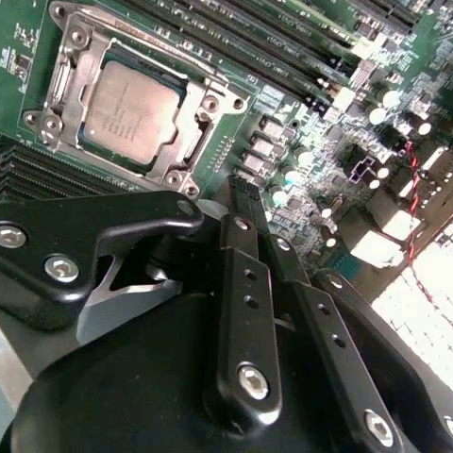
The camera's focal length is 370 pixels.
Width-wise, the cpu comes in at 0.044 meters.
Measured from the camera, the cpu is 0.187 meters away.
